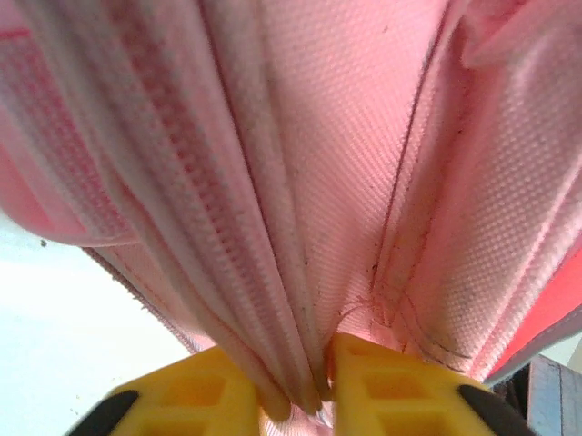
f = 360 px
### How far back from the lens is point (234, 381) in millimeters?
68

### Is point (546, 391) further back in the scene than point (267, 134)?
Yes.

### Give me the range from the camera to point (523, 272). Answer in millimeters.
69

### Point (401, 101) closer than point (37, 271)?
Yes.

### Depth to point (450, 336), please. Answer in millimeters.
77

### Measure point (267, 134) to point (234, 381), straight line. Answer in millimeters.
47

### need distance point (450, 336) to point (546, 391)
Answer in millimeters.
67

